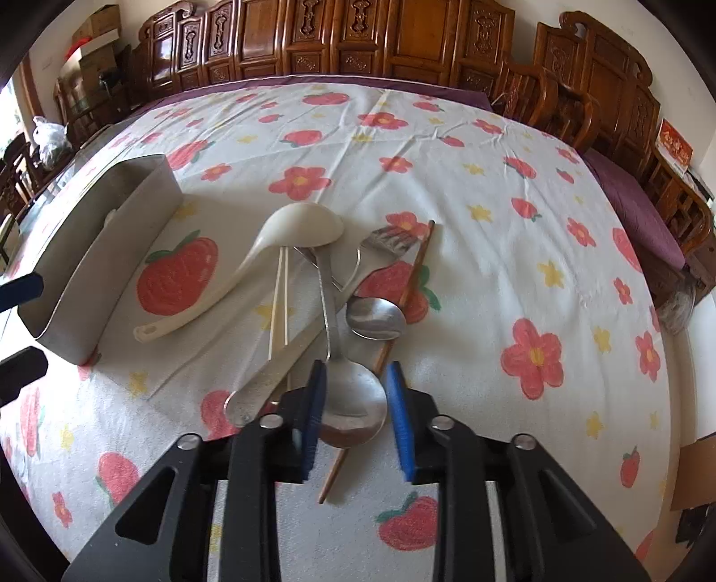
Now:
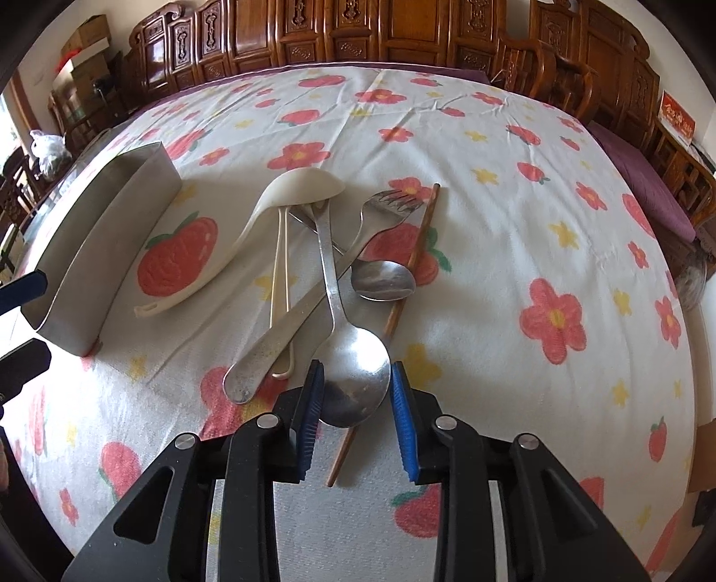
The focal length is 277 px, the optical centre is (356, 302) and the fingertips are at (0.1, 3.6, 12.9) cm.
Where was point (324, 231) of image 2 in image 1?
[324, 267]
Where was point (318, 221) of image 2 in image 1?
[318, 255]
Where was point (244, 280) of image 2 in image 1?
[245, 307]
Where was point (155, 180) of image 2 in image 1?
[157, 194]
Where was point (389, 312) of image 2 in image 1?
[379, 349]
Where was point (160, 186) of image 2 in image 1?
[162, 201]
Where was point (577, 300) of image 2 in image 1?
[557, 339]
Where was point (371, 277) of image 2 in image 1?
[365, 316]
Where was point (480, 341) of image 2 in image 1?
[463, 377]
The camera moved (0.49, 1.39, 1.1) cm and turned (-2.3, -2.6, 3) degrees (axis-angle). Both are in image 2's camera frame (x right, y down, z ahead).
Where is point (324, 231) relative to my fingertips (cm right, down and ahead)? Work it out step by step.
In image 1: (324, 267)
Lens distortion: too large to triangulate
Estimated depth: about 16.5 cm
Right of the camera: about -2.0 cm
Down from the camera: about -4.4 cm
From the fingertips = (right, down, depth) - fingertips = (-2.0, -4.4, 16.5) - (0.1, 3.6, 12.9) = (-2.1, -8.0, 3.6) cm
Between the fingers? no
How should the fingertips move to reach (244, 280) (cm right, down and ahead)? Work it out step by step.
In image 1: (245, 307)
Lens distortion: too large to triangulate
Estimated depth: about 16.1 cm
Right of the camera: about -6.9 cm
Down from the camera: about -1.4 cm
From the fingertips = (right, down, depth) - fingertips = (-6.9, -1.4, 16.1) - (0.1, 3.6, 12.9) = (-7.0, -5.0, 3.2) cm
Between the fingers? no
